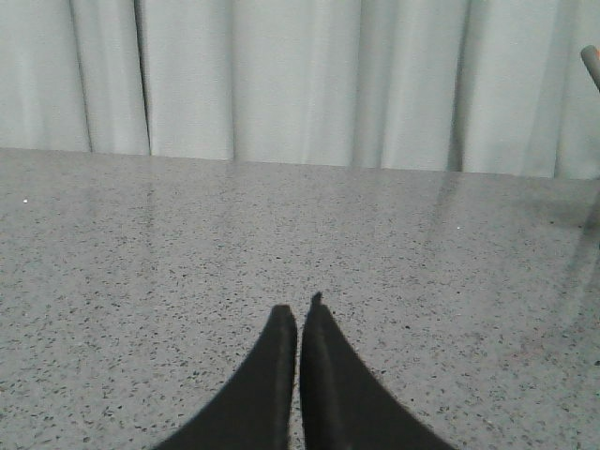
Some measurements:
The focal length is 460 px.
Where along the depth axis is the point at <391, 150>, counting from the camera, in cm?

61.9 cm

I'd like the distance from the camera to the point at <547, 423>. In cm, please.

22.2 cm

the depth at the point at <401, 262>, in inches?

14.4 in

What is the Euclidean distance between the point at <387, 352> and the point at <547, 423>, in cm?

8.2 cm

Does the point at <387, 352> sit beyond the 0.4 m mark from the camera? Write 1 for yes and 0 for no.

0

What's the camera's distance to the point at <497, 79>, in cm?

59.7 cm

